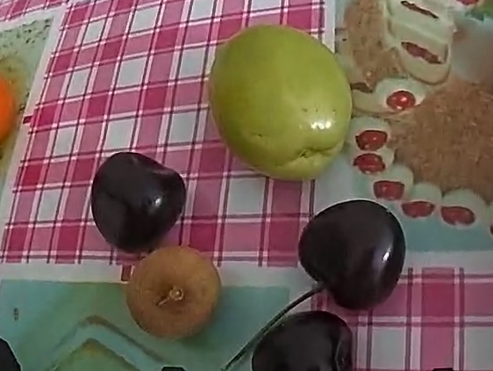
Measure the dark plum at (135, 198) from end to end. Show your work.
Physical span: about 2.8 cm
Edge pixels: (110, 243), (156, 161)
Span in the image = sqrt((156 - 110)^2 + (243 - 161)^2) = 94 px
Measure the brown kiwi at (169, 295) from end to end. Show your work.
Physical span: about 2.5 cm
Edge pixels: (152, 335), (191, 248)
Span in the image = sqrt((191 - 152)^2 + (335 - 248)^2) = 95 px
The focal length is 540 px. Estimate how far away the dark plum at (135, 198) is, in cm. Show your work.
Distance = focal length * physical span / span in the image = 540 * 2.8 / 94 = 16.1 cm
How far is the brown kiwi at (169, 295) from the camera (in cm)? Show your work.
Distance = focal length * physical span / span in the image = 540 * 2.5 / 95 = 14.2 cm
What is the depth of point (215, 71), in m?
0.144
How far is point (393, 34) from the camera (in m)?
0.166
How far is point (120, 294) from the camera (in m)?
0.163
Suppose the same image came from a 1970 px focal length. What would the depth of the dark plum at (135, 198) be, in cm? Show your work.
Distance = focal length * physical span / span in the image = 1970 * 2.8 / 94 = 58.7 cm
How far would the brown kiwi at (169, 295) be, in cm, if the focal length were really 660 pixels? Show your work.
Distance = focal length * physical span / span in the image = 660 * 2.5 / 95 = 17.4 cm
